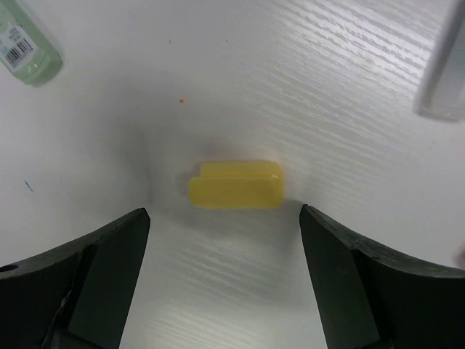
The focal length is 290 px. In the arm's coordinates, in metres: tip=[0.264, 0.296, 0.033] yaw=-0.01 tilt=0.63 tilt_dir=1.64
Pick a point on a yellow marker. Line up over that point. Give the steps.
Yellow marker: pixel (252, 185)
Where the gripper would land: (224, 210)
Offset right in the picture: about 0.015 m
Offset up in the picture: about 0.017 m
Picture right, in the arm's axes = (cos(yaw), sin(yaw)) = (cos(-0.01), sin(-0.01)) = (1.000, -0.010)
Picture up, in the arm's axes = (-sin(yaw), cos(yaw)) = (0.010, 1.000)
Move = offset right * picture right + offset up * picture up = 0.015 * (1.000, -0.010) + 0.017 * (0.010, 1.000) = (0.015, 0.017) m
New position = tip + move = (0.264, 0.296) + (0.015, 0.017) = (0.279, 0.313) m
Distance to move = sqrt(0.015^2 + 0.017^2) = 0.023 m
Lined up before the move (within 0.02 m)? 0.023 >= 0.02, so no
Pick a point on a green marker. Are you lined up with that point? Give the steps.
Green marker: pixel (27, 54)
Where the gripper would land: (224, 210)
Offset right in the picture: about -0.082 m
Offset up in the picture: about 0.077 m
Picture right, in the arm's axes = (cos(yaw), sin(yaw)) = (cos(-0.01), sin(-0.01)) = (1.000, -0.010)
Picture up, in the arm's axes = (-sin(yaw), cos(yaw)) = (0.010, 1.000)
Move = offset right * picture right + offset up * picture up = -0.082 * (1.000, -0.010) + 0.077 * (0.010, 1.000) = (-0.081, 0.078) m
New position = tip + move = (0.264, 0.296) + (-0.081, 0.078) = (0.183, 0.374) m
Distance to move = sqrt((-0.081)^2 + 0.078^2) = 0.112 m
Lined up (within 0.02 m)? 0.112 >= 0.02, so no
